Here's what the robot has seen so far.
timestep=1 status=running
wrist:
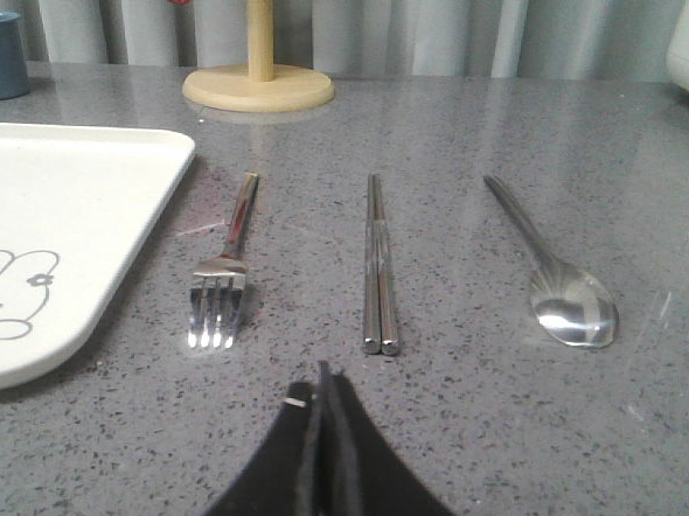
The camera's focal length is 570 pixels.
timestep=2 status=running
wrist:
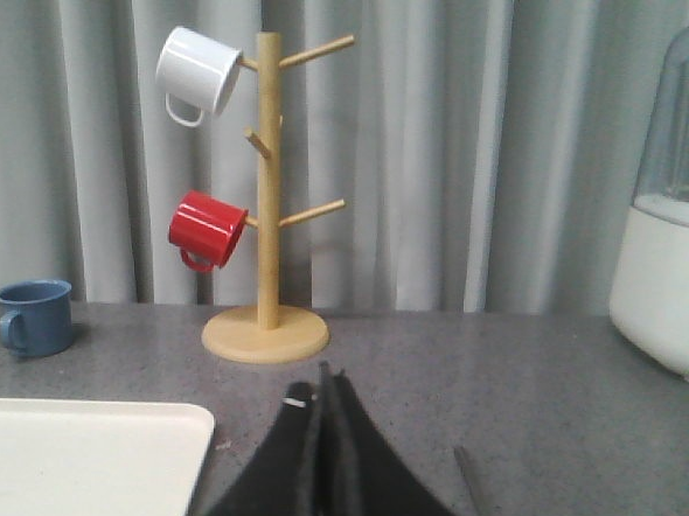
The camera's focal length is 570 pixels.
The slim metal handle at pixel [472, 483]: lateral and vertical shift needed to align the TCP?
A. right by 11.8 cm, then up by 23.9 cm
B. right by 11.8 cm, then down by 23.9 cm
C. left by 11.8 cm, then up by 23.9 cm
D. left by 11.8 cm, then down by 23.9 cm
B
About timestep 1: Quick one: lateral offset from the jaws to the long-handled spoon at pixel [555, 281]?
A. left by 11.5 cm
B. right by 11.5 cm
B
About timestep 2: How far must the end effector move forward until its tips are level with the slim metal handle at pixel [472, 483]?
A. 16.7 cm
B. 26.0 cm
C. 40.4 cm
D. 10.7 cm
B
